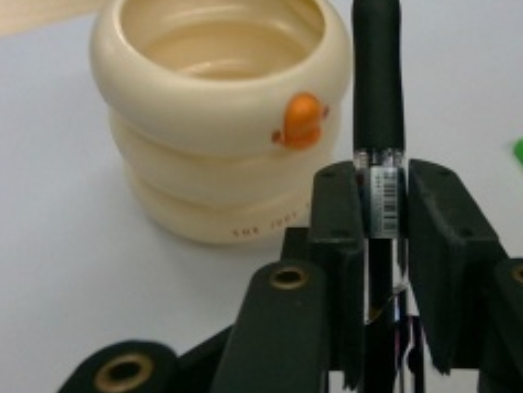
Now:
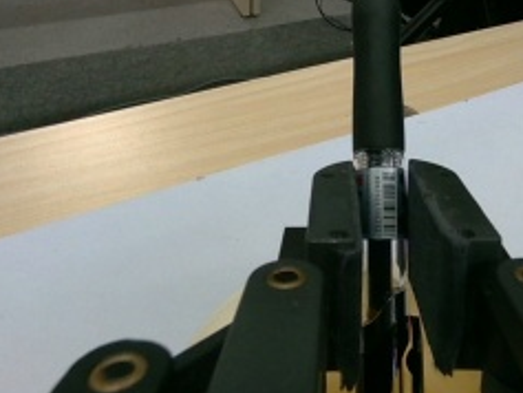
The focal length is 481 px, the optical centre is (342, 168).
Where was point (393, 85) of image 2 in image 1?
on the gripper
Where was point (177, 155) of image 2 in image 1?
[102, 3]
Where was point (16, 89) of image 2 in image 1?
out of view
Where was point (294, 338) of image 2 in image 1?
on the gripper
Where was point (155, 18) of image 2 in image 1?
out of view
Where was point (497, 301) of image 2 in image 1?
on the gripper
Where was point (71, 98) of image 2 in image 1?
out of view
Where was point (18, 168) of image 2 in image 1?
out of view
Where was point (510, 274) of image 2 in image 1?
on the gripper
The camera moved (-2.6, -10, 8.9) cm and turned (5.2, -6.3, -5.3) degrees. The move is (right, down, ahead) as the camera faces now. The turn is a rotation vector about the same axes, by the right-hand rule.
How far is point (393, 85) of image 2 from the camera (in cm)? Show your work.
In image 1: it moves with the camera, so can't triangulate
Estimated depth ≈ 9.2 cm
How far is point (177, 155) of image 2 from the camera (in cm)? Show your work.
In image 1: (102, 3)
Lens distortion: small
Without the rotation = (102, 3) rotated by (-5.2, 6.3, 5.3) degrees = (183, 39)
Disparity in y = 39 - 155 = -116 px
Pixels from centre = 39 - 168 = -129 px
Depth = (focal length · move down - pixels from centre · move ahead) / disparity = (481 · (-10) - (-129) · 8.9) / (-116) = (-4810 - (-1148.1)) / (-116) = -3661.9 / (-116) = 31.6 cm
